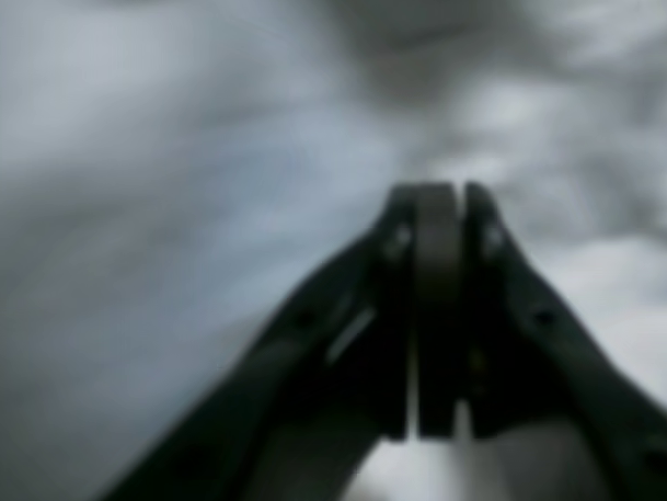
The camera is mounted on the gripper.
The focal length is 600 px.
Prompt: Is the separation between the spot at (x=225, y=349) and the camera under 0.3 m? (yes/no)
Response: Yes

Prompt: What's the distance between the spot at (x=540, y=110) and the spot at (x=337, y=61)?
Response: 6.7 cm

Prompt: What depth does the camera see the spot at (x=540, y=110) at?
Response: 18.7 cm

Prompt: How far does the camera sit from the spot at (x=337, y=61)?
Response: 17.4 cm

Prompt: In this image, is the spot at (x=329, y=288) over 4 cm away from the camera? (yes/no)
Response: Yes

